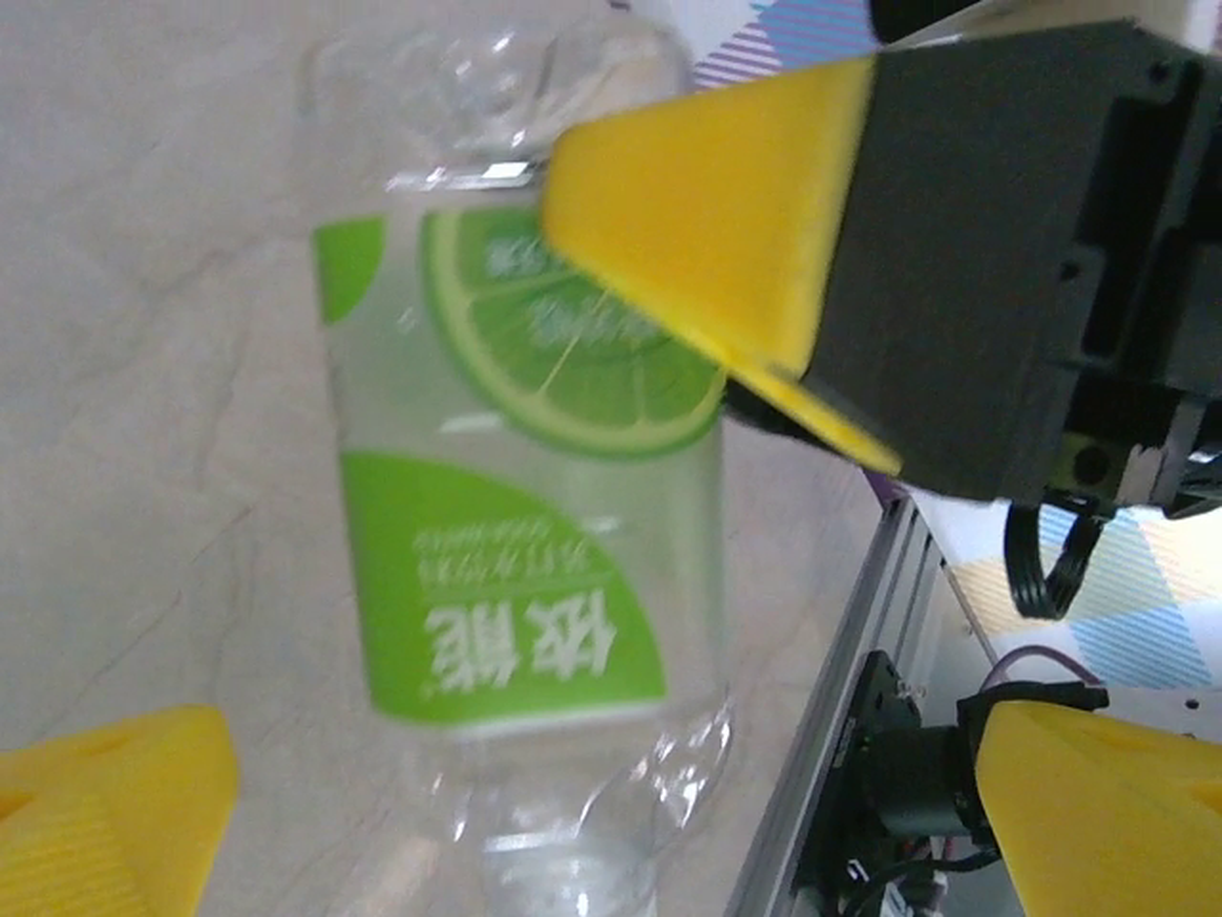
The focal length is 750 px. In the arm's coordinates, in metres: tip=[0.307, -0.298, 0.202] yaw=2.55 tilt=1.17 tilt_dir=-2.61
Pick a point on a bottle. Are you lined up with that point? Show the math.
Bottle: at (531, 434)
Where the gripper would land if lowered straight down: (491, 764)
Gap right in the image ~ -0.016 m, after correcting for the viewing angle (in raw pixels, the point is right of the landing spot)
Gap up in the image ~ 0.038 m
Image right, in the arm's axes = (cos(yaw), sin(yaw)) = (cos(2.55), sin(2.55)) = (-0.830, 0.558)
Image up, in the arm's axes = (-sin(yaw), cos(yaw)) = (-0.558, -0.830)
Move = gap right * image right + gap up * image up = -0.016 * (-0.830, 0.558) + 0.038 * (-0.558, -0.830) = (-0.008, -0.040) m
Goal = tip + move = (0.307, -0.298) + (-0.008, -0.040) = (0.299, -0.338) m
Distance to move = sqrt((-0.008)**2 + (-0.040)**2) = 0.041 m
Lined up (within 0.02 m)? 0.041 >= 0.02, so no
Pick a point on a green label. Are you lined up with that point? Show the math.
Green label: at (499, 616)
Where the gripper would land if lowered straight down: (491, 764)
Gap right in the image ~ -0.008 m
Gap up in the image ~ 0.017 m
Image right, in the arm's axes = (cos(yaw), sin(yaw)) = (cos(2.55), sin(2.55)) = (-0.830, 0.558)
Image up, in the arm's axes = (-sin(yaw), cos(yaw)) = (-0.558, -0.830)
Move = gap right * image right + gap up * image up = -0.008 * (-0.830, 0.558) + 0.017 * (-0.558, -0.830) = (-0.003, -0.019) m
Goal = tip + move = (0.307, -0.298) + (-0.003, -0.019) = (0.304, -0.317) m
Distance to move = sqrt((-0.003)**2 + (-0.019)**2) = 0.019 m
Lined up (within 0.02 m)? 0.019 < 0.02, so yes
